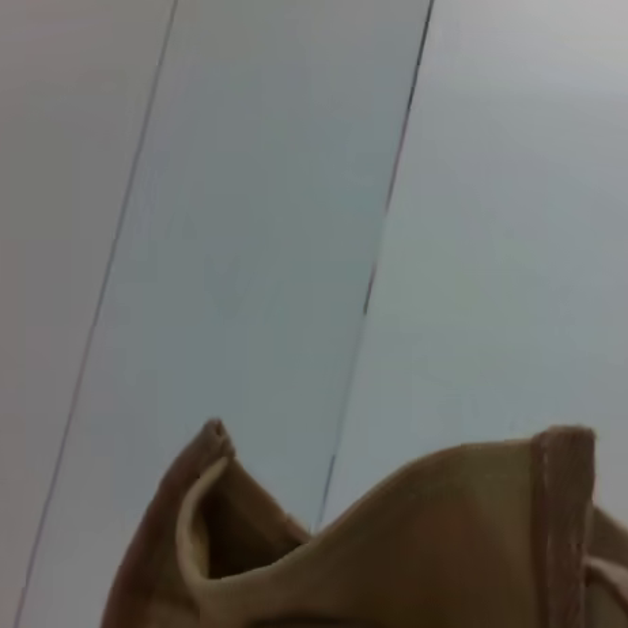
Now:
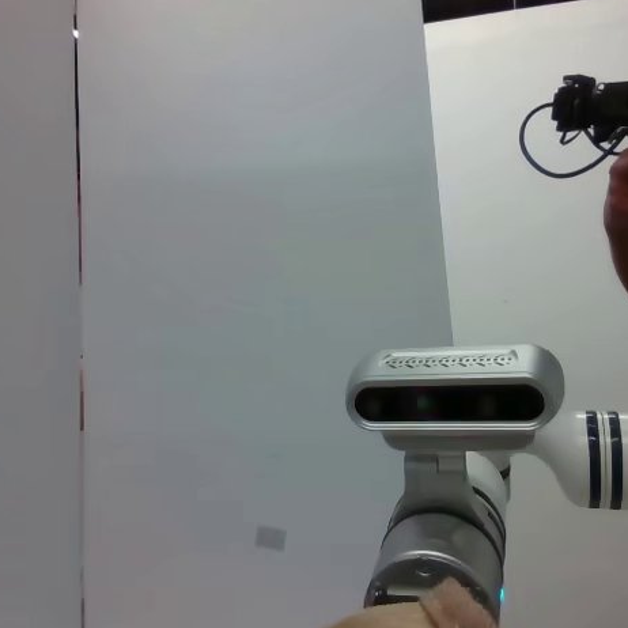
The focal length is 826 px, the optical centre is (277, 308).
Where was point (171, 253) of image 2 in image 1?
[485, 162]
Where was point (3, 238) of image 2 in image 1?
[337, 115]
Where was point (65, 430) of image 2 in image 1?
[352, 302]
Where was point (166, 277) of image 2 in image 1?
[474, 185]
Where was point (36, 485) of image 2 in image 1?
[317, 339]
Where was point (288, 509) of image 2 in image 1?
[545, 425]
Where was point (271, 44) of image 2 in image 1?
out of view
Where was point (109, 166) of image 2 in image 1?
[444, 73]
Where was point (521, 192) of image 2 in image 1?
out of view
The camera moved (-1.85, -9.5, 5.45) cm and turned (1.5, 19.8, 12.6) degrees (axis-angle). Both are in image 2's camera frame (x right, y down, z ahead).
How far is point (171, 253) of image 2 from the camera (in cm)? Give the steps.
In image 1: (485, 162)
Lens distortion: small
With the camera's turn undone = (485, 162) rotated by (-1.5, -19.8, -12.6) degrees = (163, 177)
Shift in y = 177 - 253 = -76 px
Pixels from centre = 177 - 308 = -131 px
Depth = (focal length * move down - pixels from centre * move ahead) / shift = (826 * (-9.5) - (-131) * 5.45) / (-76) = (-7847 - (-713.95)) / (-76) = -7133.05 / (-76) = 93.9 cm
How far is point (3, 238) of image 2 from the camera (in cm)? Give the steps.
In image 1: (337, 115)
Lens distortion: small
With the camera's turn undone = (337, 115) rotated by (-1.5, -19.8, -12.6) degrees = (5, 153)
Shift in y = 153 - 238 = -85 px
Pixels from centre = 153 - 308 = -155 px
Depth = (focal length * move down - pixels from centre * move ahead) / shift = (826 * (-9.5) - (-155) * 5.45) / (-85) = (-7847 - (-844.75)) / (-85) = -7002.25 / (-85) = 82.4 cm
